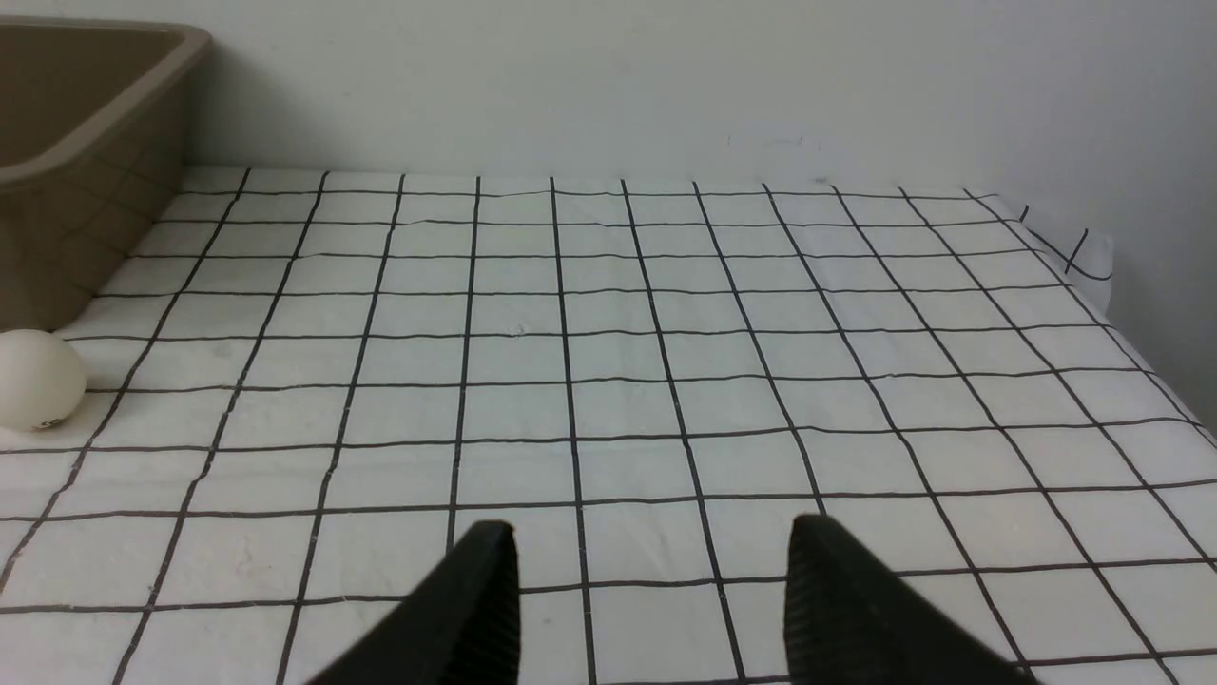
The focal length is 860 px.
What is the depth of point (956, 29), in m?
0.544
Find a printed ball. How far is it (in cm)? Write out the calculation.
Position in the image: (44, 374)
Edges: (43, 331), (43, 429)
Span in the image = 429 - 331 = 98 px
True span ~ 4.0 cm
Distance = focal length * true span / span in the image = 860 * 4.0 / 98 = 35.1 cm
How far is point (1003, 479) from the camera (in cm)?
36.1
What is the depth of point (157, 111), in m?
0.469
